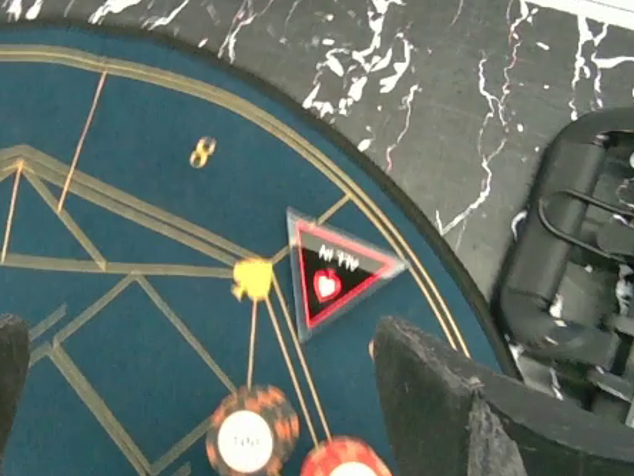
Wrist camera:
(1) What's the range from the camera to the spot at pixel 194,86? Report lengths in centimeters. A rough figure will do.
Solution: I'd say 36cm.
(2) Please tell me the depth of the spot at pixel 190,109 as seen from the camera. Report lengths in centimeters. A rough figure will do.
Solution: That's 36cm.
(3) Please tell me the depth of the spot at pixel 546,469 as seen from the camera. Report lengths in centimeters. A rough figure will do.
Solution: Estimated at 7cm.
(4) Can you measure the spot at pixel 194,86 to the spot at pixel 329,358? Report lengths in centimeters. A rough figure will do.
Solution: roughly 18cm
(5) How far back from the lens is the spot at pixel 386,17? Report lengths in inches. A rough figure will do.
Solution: It's 15in away.
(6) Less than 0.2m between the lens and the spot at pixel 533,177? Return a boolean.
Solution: false
